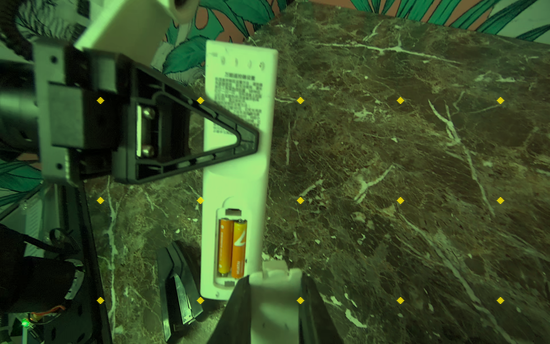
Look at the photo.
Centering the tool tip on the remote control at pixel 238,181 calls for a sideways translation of 1 inch to the left.
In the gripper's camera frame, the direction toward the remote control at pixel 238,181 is up.
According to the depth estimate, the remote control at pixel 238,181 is 6 inches from the camera.
